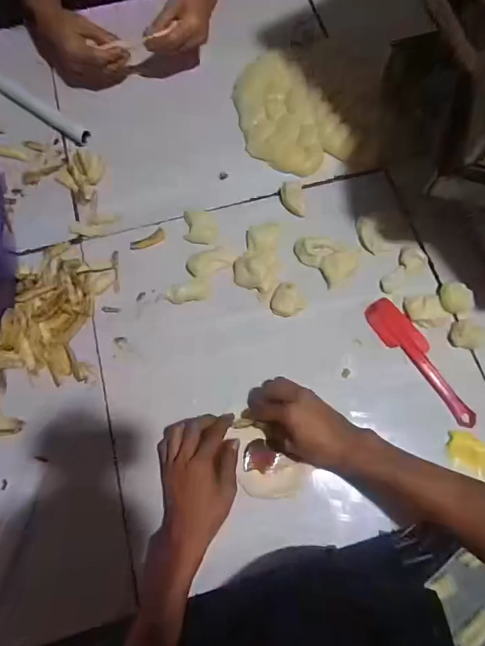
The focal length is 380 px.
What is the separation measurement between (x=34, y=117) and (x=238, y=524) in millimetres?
727

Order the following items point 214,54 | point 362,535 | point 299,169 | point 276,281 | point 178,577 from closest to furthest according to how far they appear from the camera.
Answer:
point 178,577 → point 362,535 → point 276,281 → point 299,169 → point 214,54

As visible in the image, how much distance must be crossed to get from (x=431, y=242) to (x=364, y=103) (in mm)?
254

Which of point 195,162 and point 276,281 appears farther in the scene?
point 195,162

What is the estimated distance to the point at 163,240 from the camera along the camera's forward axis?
1.912 ft

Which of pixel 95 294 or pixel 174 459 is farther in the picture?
pixel 95 294

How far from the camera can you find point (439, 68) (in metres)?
0.534

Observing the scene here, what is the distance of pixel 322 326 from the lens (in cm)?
54.5

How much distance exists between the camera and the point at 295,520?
464 mm

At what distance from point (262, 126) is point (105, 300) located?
1.230ft

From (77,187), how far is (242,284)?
31.3cm

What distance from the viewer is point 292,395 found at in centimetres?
45.4

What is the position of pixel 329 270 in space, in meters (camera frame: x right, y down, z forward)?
(0.128, -0.078, 0.564)

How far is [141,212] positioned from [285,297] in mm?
272

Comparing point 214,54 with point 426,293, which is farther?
point 214,54

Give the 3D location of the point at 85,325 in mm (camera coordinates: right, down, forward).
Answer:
(-221, 4, 539)

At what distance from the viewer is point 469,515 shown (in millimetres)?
365

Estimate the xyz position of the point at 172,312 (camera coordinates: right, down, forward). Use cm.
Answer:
(-9.9, -1.4, 54.5)

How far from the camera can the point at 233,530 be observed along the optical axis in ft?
1.482

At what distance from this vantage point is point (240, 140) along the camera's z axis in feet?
2.084

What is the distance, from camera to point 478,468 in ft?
1.548

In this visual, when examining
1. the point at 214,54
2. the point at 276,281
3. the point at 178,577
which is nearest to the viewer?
the point at 178,577

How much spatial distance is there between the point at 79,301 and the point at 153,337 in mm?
118
